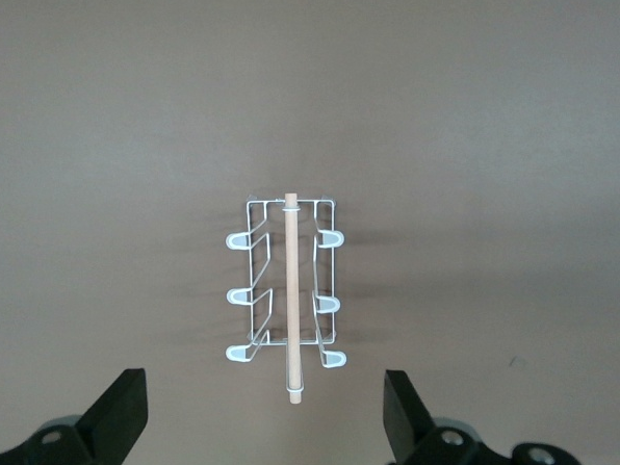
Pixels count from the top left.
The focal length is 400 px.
### Robot self-check: advance 100 mm in gripper direction; still short of the cup holder at (288, 300)?
yes

### What left-right shift would put the TCP in line with the cup holder at (288, 300)? (Unit: millimetres) Roughly is fine.
Estimate: 8 mm to the right.

